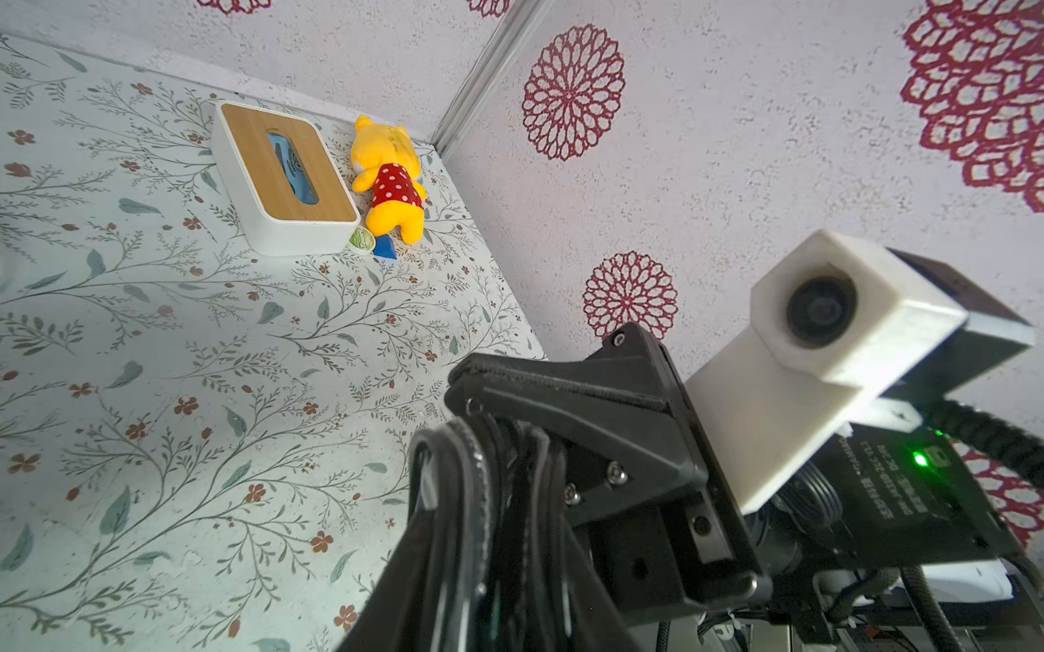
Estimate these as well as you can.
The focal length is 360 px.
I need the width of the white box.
13.7cm.

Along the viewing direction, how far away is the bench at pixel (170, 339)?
33.8cm.

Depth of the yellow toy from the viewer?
55.8cm.

